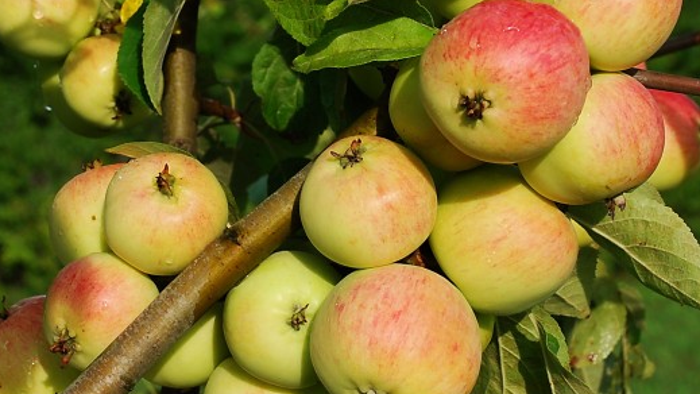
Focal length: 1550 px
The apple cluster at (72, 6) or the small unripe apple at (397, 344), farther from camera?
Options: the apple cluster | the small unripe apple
the apple cluster
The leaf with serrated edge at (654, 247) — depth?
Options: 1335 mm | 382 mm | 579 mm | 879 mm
579 mm
